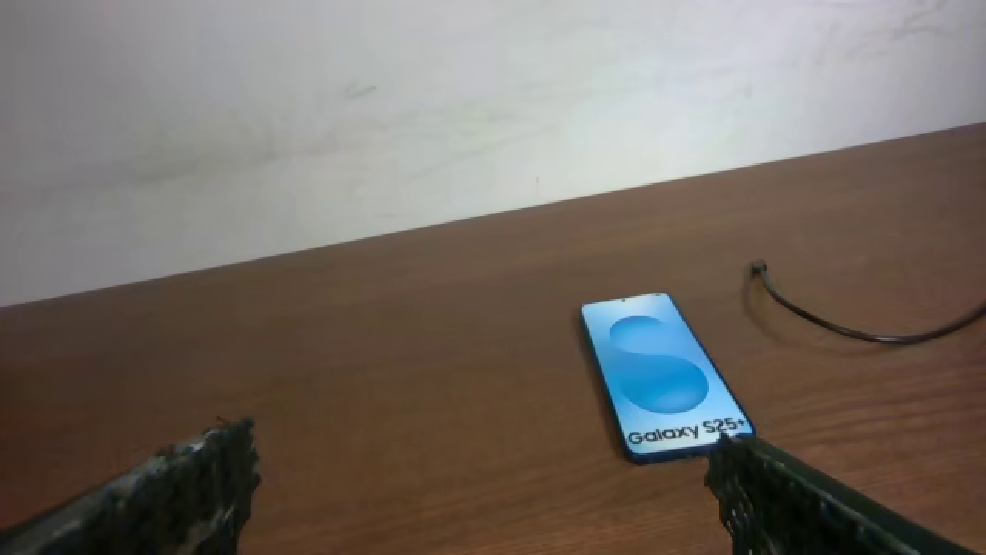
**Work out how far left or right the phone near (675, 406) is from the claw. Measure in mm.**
Right 113mm.

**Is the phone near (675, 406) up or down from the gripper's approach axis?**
Down.

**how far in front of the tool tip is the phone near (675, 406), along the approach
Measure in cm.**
17.3cm.

